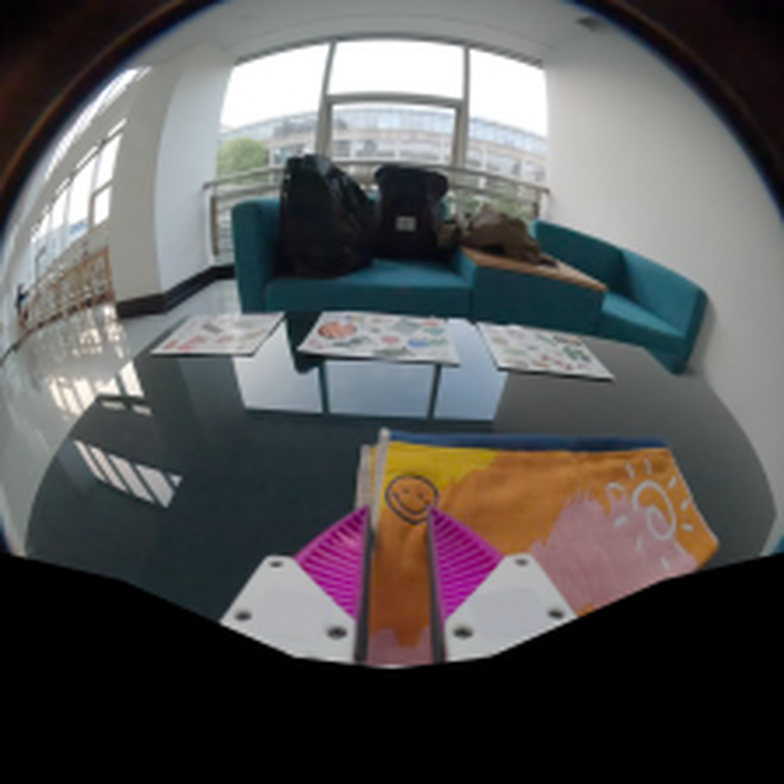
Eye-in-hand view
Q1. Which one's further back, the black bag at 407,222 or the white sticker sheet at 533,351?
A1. black bag

